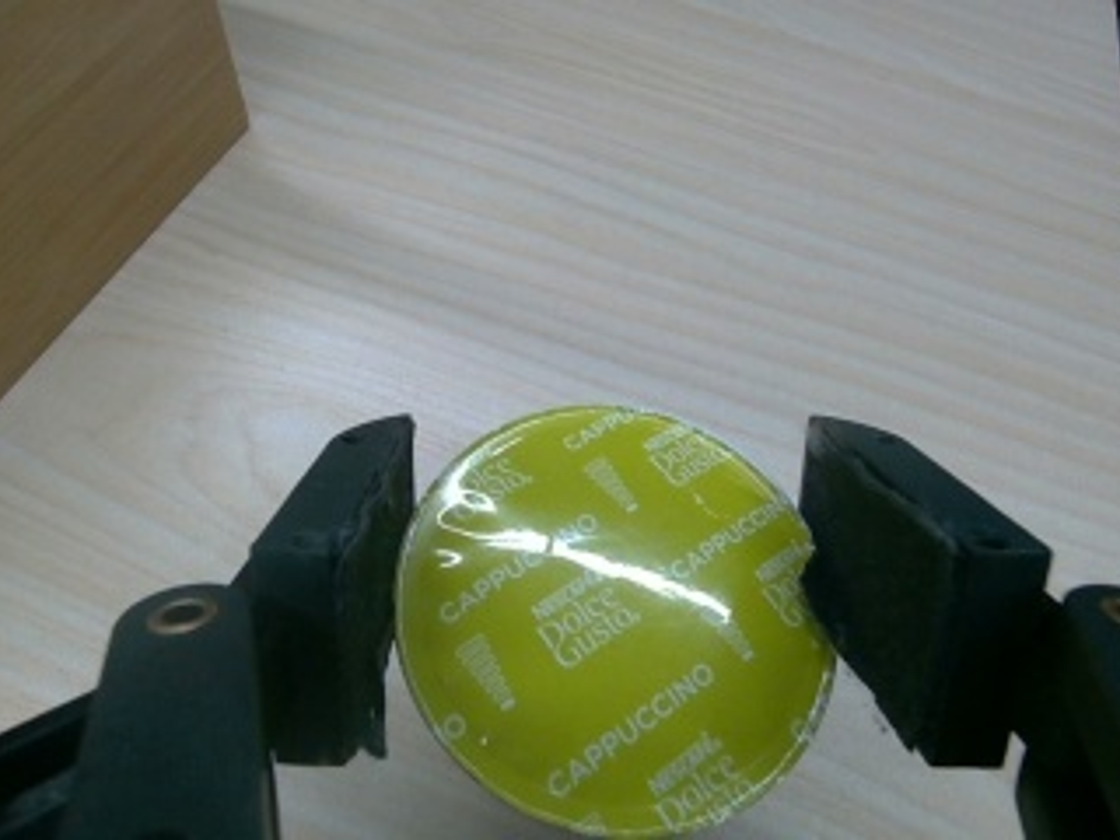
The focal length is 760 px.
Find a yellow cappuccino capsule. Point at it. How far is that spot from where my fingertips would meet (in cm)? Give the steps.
Where the fingertips would meet: pixel (601, 463), depth ≈ 11.2 cm
Yellow cappuccino capsule: pixel (617, 652), depth ≈ 7.4 cm
Ahead = object depth − fingertip depth = 7.4 − 11.2 = -3.8 cm
Right of the fingertips ≈ -0.1 cm
Down from the fingertips ≈ 1.6 cm
Straight-line distance = √(ahead² + right² + down²) = √((-3.8)² + (-0.1)² + 1.6²) = 4.1 cm
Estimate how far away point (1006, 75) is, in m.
0.28
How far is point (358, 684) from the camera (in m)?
0.07
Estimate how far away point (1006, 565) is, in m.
0.06
